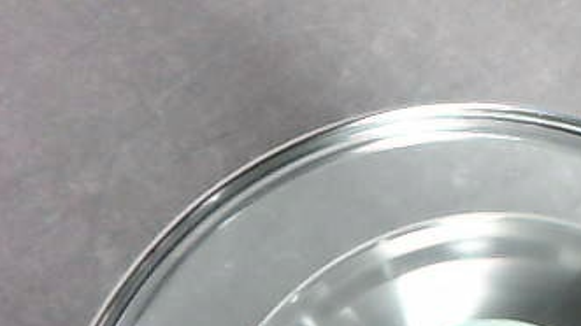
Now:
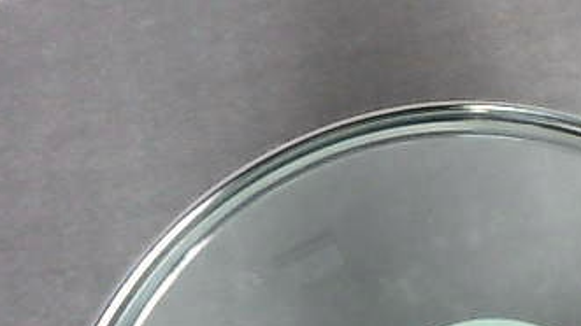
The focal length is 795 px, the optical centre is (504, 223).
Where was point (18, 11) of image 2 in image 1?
out of view
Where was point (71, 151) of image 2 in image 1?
out of view
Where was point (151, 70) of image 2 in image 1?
out of view
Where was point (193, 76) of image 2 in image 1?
out of view
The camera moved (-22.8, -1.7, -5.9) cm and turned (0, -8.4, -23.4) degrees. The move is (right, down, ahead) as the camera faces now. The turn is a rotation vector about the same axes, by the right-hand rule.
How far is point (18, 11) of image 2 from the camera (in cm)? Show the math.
In image 1: out of view, so can't triangulate
Depth by eye ≈ 45.2 cm
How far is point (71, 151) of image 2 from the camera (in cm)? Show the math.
In image 1: out of view, so can't triangulate
Depth by eye ≈ 42.3 cm
